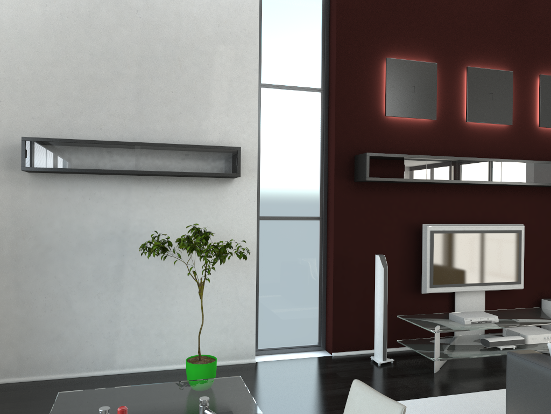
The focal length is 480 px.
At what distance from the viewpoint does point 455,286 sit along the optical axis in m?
5.64

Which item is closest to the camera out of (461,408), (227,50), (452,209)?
(461,408)

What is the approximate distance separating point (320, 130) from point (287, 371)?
8.88 feet

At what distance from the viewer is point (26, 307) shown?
455 centimetres

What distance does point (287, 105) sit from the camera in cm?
548

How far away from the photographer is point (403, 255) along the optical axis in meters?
5.67

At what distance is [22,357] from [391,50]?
5107mm

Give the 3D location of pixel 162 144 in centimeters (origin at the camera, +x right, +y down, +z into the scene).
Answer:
(-109, -60, 459)

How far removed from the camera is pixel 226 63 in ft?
16.6

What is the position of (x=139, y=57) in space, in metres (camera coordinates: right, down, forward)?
(-1.38, -1.50, 4.82)

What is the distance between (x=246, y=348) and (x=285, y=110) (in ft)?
8.82

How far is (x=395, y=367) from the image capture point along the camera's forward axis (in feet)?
16.5

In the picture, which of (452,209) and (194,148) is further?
(452,209)

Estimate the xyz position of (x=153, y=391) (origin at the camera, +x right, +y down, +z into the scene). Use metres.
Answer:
(-0.63, 0.94, 2.44)

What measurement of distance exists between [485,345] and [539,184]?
2.10 meters

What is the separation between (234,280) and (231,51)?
2441mm

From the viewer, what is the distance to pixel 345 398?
4214 millimetres

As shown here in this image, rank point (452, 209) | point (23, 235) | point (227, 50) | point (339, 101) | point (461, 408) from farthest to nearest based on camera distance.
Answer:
point (452, 209), point (339, 101), point (227, 50), point (23, 235), point (461, 408)

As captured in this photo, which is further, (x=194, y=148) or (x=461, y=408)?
(x=194, y=148)

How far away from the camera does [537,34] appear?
6200mm

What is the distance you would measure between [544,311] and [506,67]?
122 inches

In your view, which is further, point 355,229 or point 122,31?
point 355,229

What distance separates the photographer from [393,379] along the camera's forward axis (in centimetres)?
470
